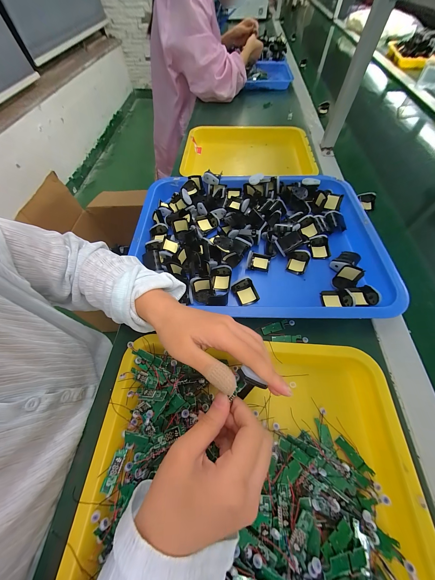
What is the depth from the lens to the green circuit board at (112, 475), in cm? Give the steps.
Opposite edges: (125, 448), (105, 497)
Actual size across the view ~ 5.6 cm
Size in the image = sqrt((125 - 105)**2 + (497 - 448)**2) = 53 px
Focal length ~ 200 px
Depth = focal length * actual size / size in the image = 200 * 5.6 / 53 = 21.1 cm
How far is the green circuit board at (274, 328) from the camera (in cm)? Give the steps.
Opposite edges: (261, 331), (288, 323)
Actual size across the view ~ 4.4 cm
Size in the image = sqrt((288 - 261)**2 + (331 - 323)**2) = 28 px
Depth = focal length * actual size / size in the image = 200 * 4.4 / 28 = 31.4 cm
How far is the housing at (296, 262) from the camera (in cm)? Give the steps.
Opposite edges: (298, 249), (298, 275)
Actual size across the view ~ 4.6 cm
Size in the image = 275 - 249 = 26 px
Depth = focal length * actual size / size in the image = 200 * 4.6 / 26 = 35.4 cm
